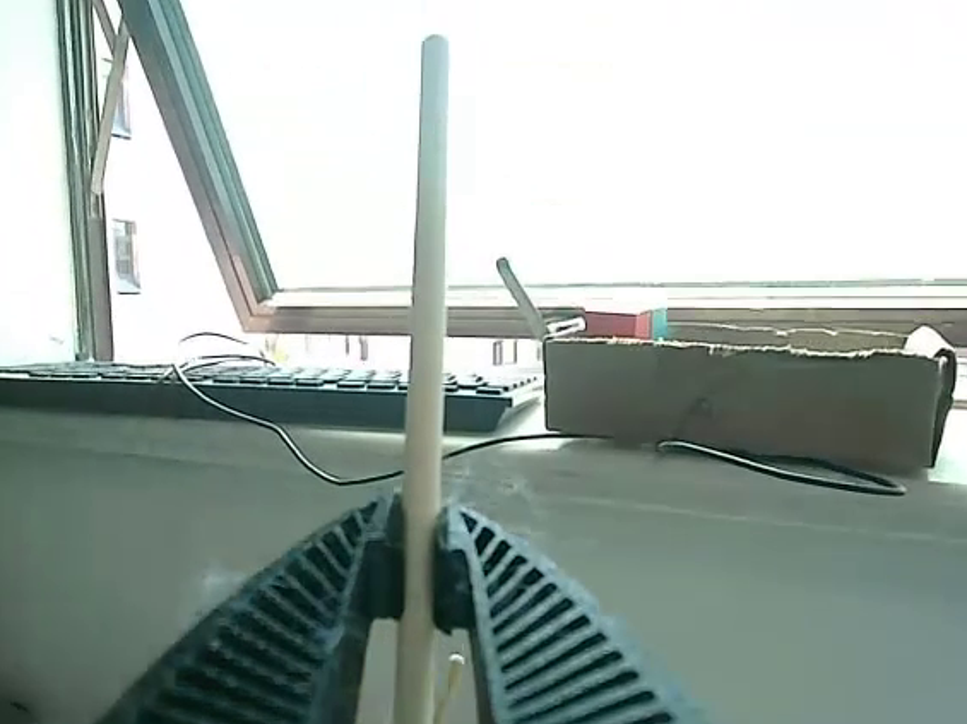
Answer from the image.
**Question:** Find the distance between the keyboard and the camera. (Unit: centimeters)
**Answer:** 48.4

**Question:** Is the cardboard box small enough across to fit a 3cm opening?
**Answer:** no

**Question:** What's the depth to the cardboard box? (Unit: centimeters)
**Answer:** 36.3

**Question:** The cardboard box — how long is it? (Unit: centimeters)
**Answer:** 18.2

